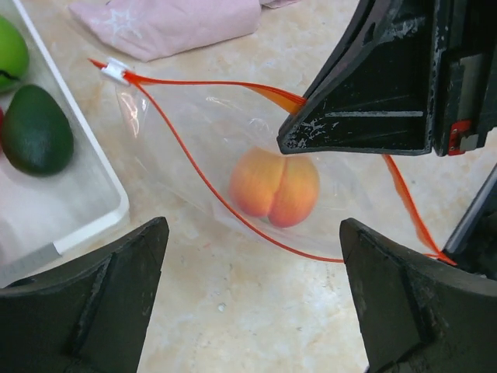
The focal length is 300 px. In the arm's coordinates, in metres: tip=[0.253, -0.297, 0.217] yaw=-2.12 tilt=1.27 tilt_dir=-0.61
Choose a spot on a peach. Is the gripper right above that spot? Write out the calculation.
Peach: pixel (275, 186)
Spot straight below the gripper: (222, 273)
Gap right in the image ≈ 0.034 m
Gap up in the image ≈ 0.059 m
Image right, in the arm's axes = (cos(yaw), sin(yaw)) = (cos(-2.12), sin(-2.12)) = (-0.522, -0.853)
Image up, in the arm's axes = (-sin(yaw), cos(yaw)) = (0.853, -0.522)
Move = gap right · image right + gap up · image up = 0.034 · (-0.522, -0.853) + 0.059 · (0.853, -0.522) = (0.033, -0.060) m
New position = tip + move = (0.253, -0.297) + (0.033, -0.060) = (0.286, -0.357) m
Distance to move = √(0.033² + (-0.060)²) = 0.068 m
Lined up (within 0.02 m)? 0.068 ≥ 0.02, so no
